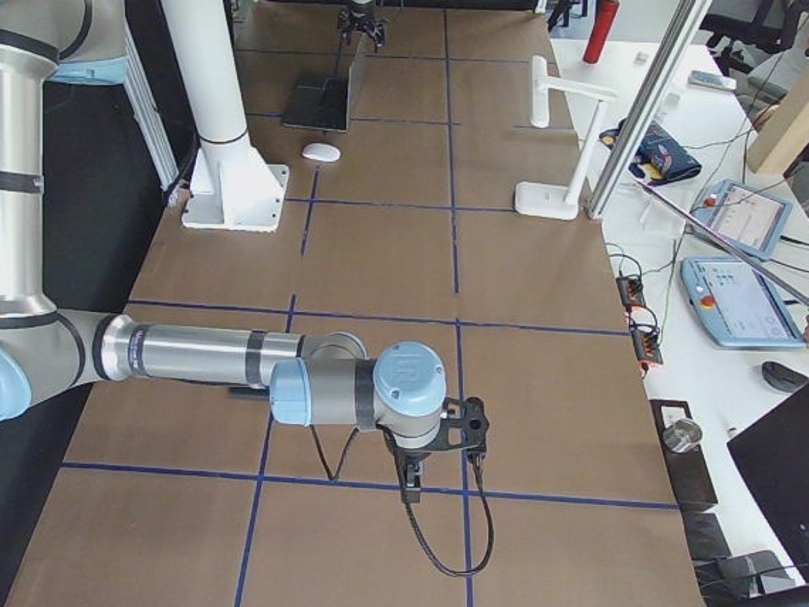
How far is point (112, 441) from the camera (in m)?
1.07
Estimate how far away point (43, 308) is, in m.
0.61
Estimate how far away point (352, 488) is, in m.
1.01
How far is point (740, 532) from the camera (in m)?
1.06
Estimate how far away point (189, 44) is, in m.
1.08
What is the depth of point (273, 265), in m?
1.35
